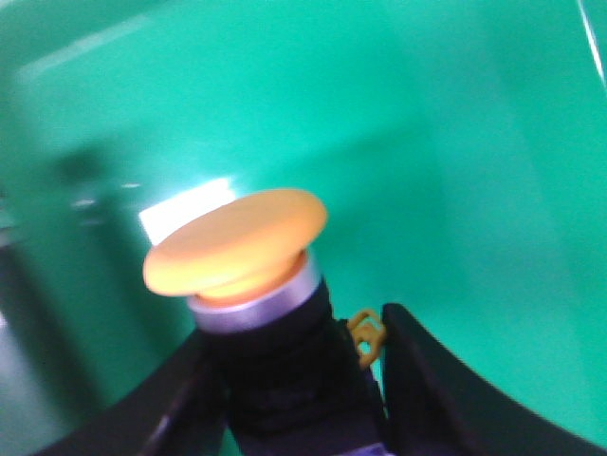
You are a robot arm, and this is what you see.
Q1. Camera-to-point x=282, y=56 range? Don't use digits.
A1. nineteen centimetres

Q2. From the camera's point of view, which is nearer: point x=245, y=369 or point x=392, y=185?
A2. point x=245, y=369

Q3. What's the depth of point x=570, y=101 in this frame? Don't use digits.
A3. nineteen centimetres

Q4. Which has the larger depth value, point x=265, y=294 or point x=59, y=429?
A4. point x=59, y=429

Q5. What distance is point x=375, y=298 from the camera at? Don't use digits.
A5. twenty centimetres

